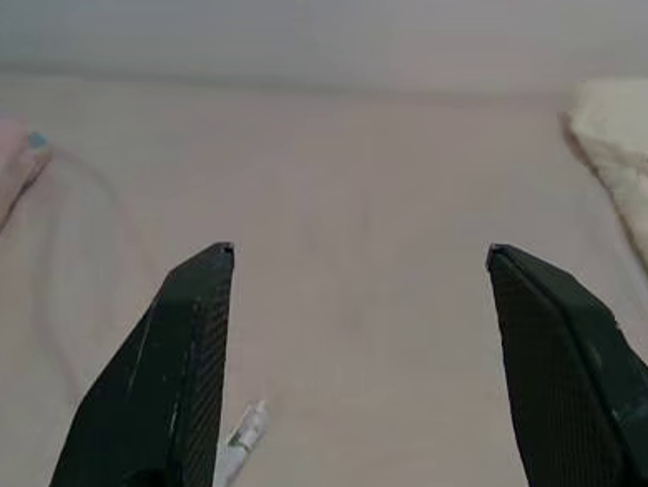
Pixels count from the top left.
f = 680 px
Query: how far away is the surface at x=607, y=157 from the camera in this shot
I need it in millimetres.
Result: 838 mm.
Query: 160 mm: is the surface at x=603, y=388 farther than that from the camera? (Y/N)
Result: N.
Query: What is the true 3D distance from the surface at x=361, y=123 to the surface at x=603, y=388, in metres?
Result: 0.881 m.
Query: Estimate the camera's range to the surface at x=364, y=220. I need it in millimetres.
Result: 770 mm.
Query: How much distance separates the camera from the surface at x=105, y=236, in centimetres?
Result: 72.0 cm.
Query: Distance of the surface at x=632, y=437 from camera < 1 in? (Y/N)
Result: N.
